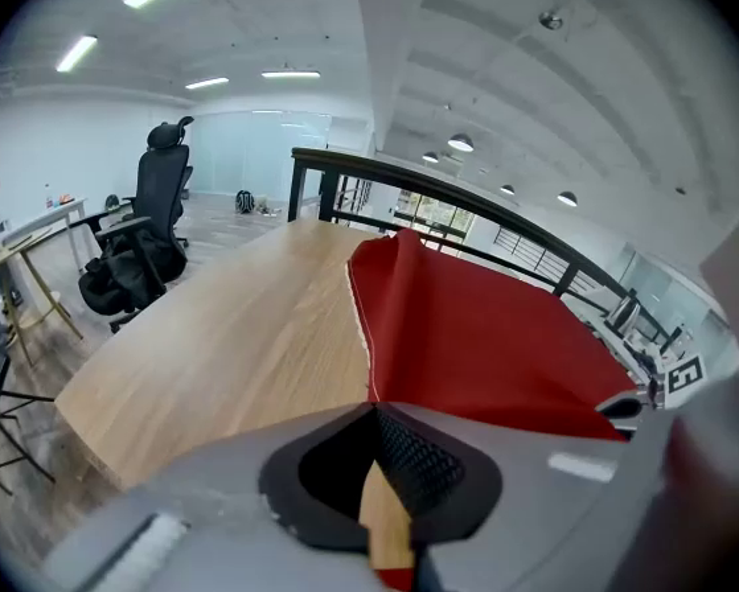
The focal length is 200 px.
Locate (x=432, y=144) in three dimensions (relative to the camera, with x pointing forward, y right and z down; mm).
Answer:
(5371, 2021, -4838)

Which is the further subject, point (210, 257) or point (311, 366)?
point (210, 257)

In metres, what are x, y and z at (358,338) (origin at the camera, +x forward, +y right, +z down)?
(0.264, -0.014, 0.058)

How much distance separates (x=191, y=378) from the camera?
0.485ft

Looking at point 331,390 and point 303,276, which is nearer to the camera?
point 331,390

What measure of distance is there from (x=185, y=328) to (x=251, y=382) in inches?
4.73

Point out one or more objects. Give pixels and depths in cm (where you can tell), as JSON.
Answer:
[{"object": "black office chair", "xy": [151, 216]}, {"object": "dark railing", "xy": [467, 201], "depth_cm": 75.3}]

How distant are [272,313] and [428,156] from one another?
696.8 centimetres

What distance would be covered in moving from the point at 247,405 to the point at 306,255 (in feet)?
1.158

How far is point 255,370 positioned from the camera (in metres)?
0.182

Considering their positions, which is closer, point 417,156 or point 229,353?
point 229,353

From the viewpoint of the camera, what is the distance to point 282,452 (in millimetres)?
60

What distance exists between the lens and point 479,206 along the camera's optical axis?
762mm

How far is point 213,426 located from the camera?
12.3cm

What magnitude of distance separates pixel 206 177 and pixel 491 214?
676.4 cm

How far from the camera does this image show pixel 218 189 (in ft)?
14.534

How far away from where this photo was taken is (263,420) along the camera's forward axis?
144mm

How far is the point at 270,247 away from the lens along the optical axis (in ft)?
1.442
